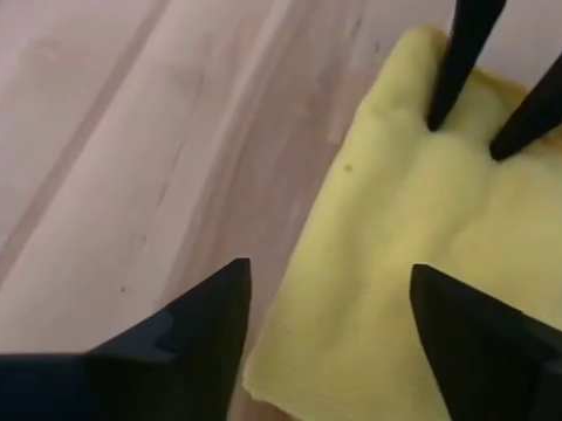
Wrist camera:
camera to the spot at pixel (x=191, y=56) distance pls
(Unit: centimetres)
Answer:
17.0cm
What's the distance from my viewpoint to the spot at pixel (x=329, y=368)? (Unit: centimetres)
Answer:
12.2cm
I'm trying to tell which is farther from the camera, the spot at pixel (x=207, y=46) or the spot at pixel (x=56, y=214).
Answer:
the spot at pixel (x=207, y=46)
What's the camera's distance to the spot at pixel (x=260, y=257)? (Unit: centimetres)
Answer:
13.7cm
